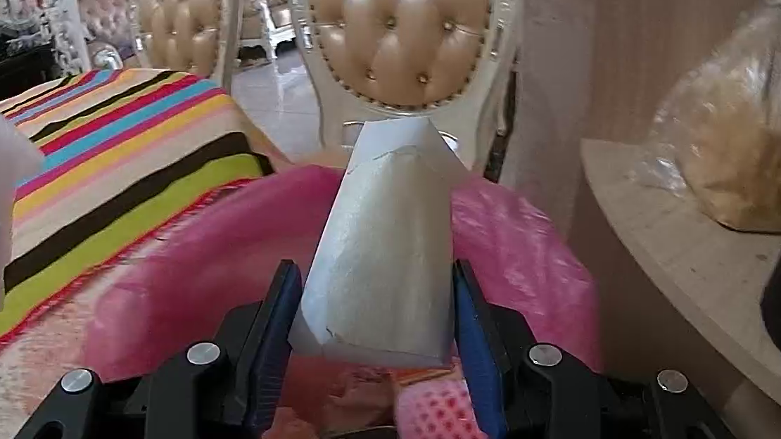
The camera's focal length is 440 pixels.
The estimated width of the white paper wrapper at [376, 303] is 3.7 cm.
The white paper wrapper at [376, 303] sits 10.9 cm from the camera.
